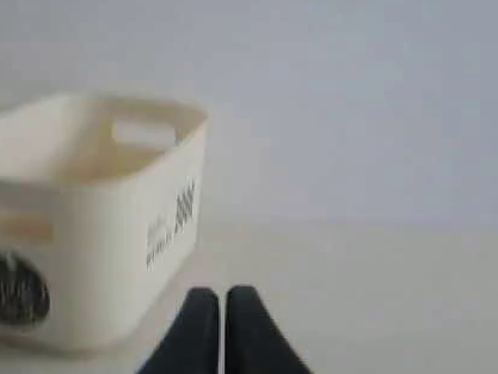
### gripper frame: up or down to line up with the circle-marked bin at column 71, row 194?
down

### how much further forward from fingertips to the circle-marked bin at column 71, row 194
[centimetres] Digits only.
27.8

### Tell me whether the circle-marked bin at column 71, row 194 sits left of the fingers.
Yes.

